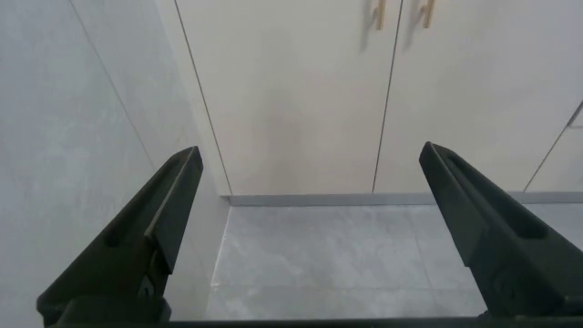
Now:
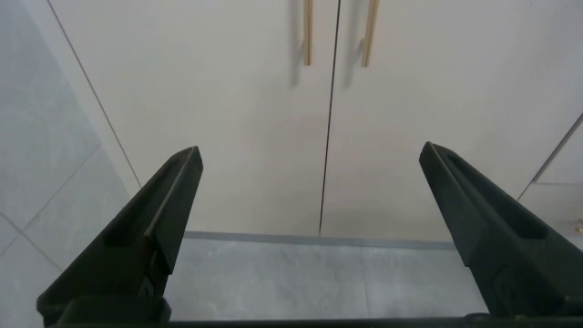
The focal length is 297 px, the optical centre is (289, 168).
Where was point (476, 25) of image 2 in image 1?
out of view
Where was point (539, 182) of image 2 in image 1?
[574, 126]
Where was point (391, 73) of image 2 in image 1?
[445, 33]
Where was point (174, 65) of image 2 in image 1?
[265, 37]
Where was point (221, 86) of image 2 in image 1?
[302, 53]
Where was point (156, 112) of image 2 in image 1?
[243, 81]
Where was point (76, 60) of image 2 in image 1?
[183, 39]
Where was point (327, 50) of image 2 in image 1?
[394, 17]
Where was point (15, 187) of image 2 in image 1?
[148, 139]
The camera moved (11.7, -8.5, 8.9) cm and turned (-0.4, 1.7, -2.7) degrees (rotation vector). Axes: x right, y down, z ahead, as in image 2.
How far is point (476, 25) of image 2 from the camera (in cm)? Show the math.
Same point in image 1: out of view, so can't triangulate
Depth by eye ~ 34.8 cm
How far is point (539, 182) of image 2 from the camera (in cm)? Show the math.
Same point in image 1: (574, 126)
Lens distortion: too large to triangulate
Depth by eye ~ 51.0 cm
